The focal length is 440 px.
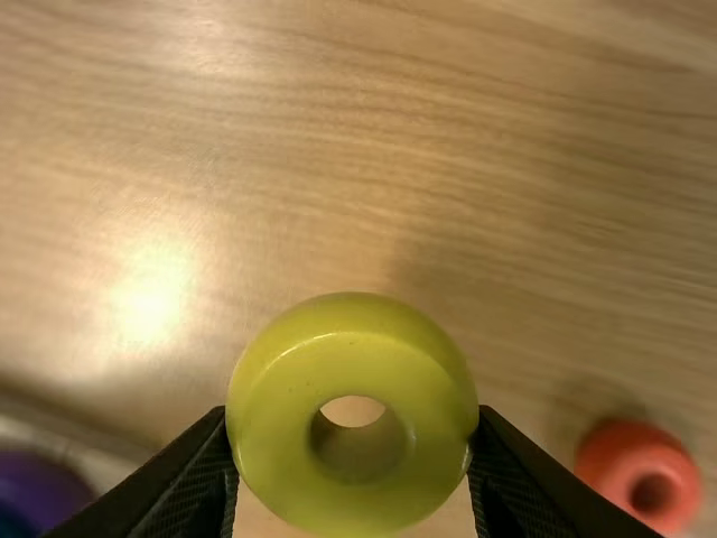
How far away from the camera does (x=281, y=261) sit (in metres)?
0.166

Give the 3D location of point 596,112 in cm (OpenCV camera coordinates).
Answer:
(9.1, -5.9, 16.0)

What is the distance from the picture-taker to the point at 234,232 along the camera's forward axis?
0.165 meters

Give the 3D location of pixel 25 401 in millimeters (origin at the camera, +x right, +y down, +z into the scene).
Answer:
(-130, 52, 171)

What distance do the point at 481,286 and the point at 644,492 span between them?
0.325ft

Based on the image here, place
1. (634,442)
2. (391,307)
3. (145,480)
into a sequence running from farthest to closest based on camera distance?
1. (634,442)
2. (391,307)
3. (145,480)

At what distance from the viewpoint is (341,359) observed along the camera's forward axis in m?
0.076

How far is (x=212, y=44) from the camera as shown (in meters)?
0.157

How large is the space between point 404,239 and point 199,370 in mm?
95

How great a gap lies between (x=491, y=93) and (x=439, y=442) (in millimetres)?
130

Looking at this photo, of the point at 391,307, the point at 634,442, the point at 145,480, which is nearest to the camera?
the point at 145,480

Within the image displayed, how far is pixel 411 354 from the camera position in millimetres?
77

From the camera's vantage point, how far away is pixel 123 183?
162mm

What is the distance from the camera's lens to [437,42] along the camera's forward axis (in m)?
0.157

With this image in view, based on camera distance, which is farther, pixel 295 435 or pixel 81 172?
pixel 81 172

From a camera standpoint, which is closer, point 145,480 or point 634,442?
point 145,480

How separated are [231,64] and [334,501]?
0.481 ft

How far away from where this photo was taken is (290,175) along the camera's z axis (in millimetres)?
162

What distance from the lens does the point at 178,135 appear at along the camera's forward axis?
16.0 centimetres

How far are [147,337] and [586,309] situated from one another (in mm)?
172

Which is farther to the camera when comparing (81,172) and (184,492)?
(81,172)

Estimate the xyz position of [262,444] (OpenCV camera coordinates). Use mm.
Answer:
(-16, 32, 79)
